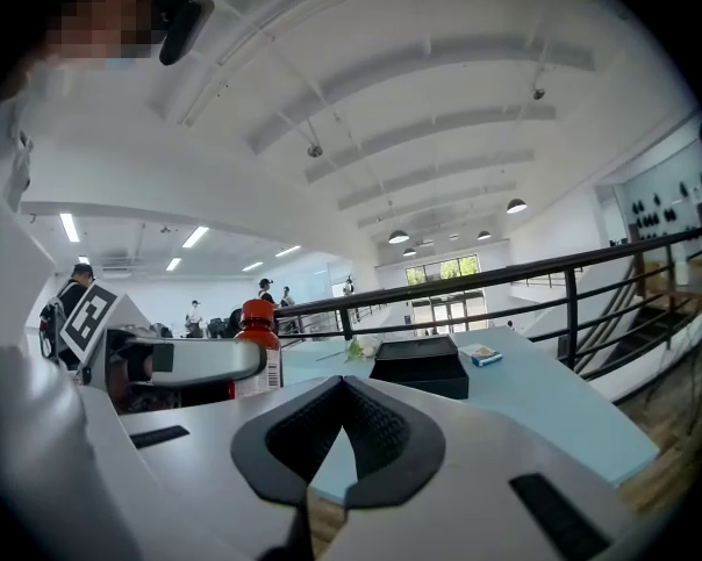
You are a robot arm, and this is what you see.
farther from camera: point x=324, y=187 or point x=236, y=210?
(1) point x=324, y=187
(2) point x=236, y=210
1
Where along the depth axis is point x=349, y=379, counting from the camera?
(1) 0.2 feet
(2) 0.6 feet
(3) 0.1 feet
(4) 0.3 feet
4
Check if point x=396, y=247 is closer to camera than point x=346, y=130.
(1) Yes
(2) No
2
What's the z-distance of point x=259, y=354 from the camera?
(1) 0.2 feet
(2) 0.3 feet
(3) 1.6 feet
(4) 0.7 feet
2
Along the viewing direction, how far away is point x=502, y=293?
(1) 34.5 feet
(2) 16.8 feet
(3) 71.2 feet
2
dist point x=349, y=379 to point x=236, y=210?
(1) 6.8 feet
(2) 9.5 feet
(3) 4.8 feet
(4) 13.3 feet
2
